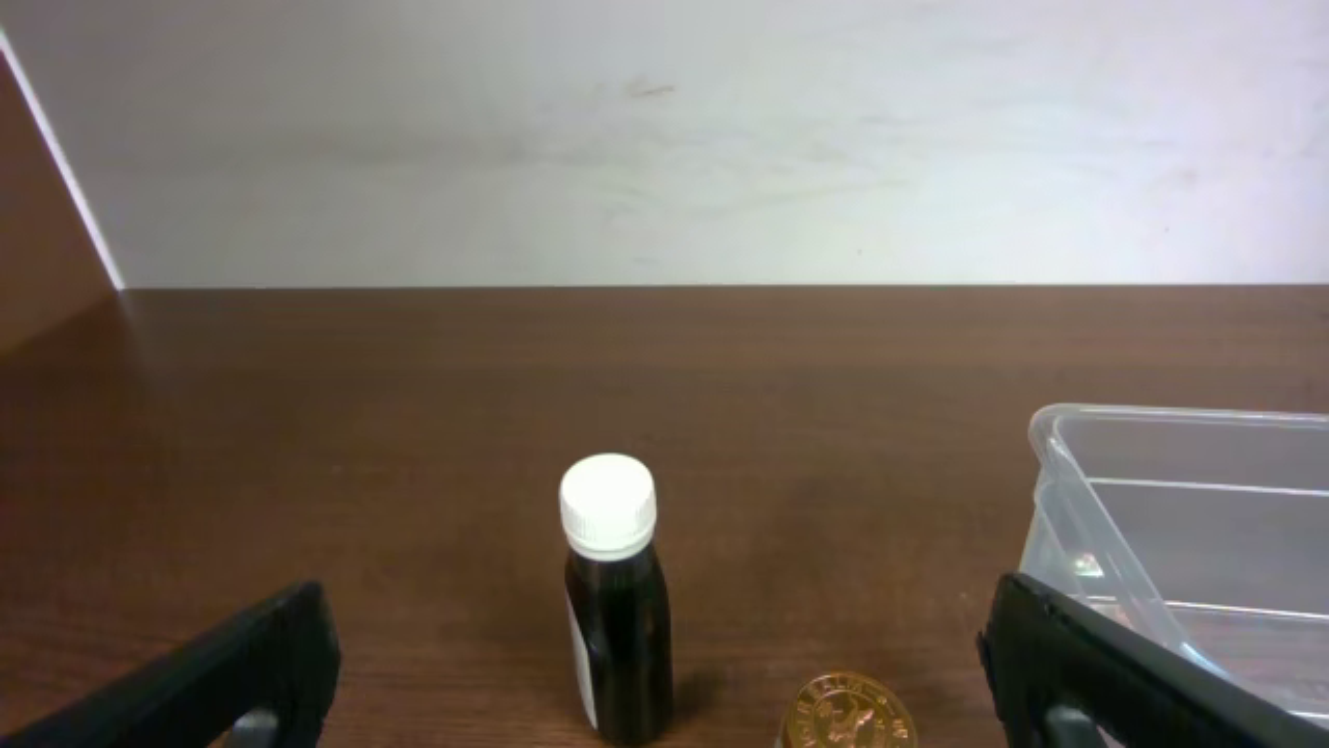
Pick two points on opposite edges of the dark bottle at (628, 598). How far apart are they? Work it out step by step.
Real size ≈ 3.2 cm
Endpoints: (568, 606), (664, 594)
Size in pixels = √((664 - 568)² + (606 - 594)²) = 97 px
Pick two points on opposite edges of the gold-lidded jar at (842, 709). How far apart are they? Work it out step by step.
Real size ≈ 3.5 cm
Endpoints: (790, 709), (904, 709)
Size in pixels = 904 - 790 = 114 px
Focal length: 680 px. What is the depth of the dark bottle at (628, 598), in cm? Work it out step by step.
Depth = focal length × real size / size in pixels = 680 × 3.2 / 97 = 22.4 cm
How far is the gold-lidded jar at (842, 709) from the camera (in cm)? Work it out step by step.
Depth = focal length × real size / size in pixels = 680 × 3.5 / 114 = 20.9 cm
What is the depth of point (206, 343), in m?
0.544
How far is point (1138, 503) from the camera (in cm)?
27.6
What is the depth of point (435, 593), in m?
0.316
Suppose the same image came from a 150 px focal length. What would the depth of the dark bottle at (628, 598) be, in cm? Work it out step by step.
Depth = focal length × real size / size in pixels = 150 × 3.2 / 97 = 4.9 cm
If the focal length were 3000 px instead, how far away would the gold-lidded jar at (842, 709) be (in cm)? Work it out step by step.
Depth = focal length × real size / size in pixels = 3000 × 3.5 / 114 = 92.1 cm
